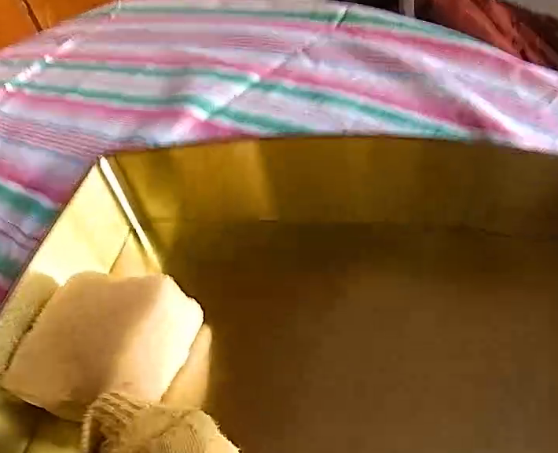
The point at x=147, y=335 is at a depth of 0.17 m.
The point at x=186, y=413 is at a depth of 0.13 m.
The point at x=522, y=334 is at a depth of 0.19 m.
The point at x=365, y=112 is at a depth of 0.32 m.
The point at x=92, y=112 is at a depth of 0.39 m.
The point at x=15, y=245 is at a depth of 0.28 m.
